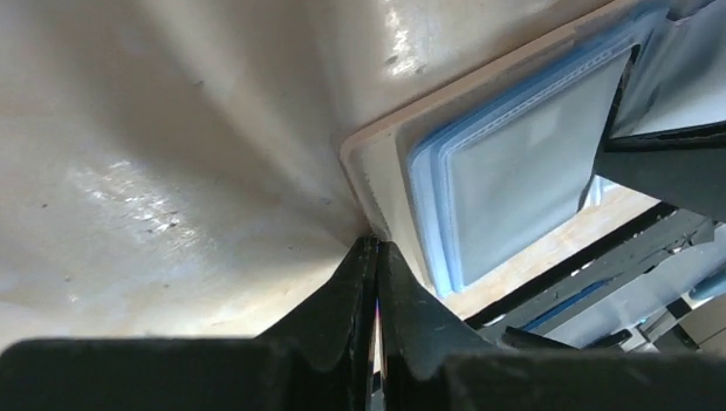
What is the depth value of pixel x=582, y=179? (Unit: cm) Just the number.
17.3
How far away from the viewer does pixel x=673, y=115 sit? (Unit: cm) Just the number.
16.3
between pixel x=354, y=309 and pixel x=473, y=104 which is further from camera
pixel x=473, y=104
